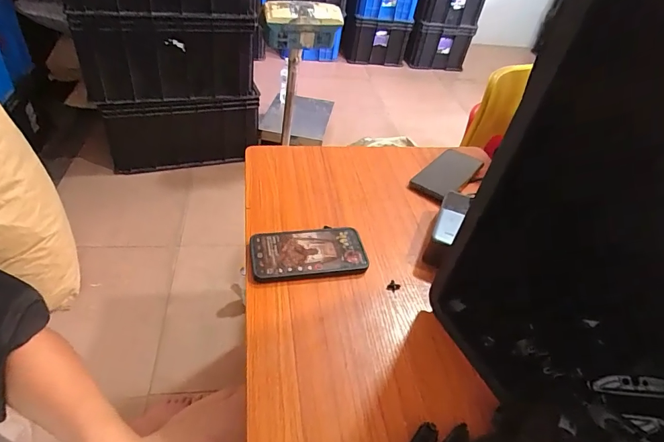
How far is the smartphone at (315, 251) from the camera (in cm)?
55.5
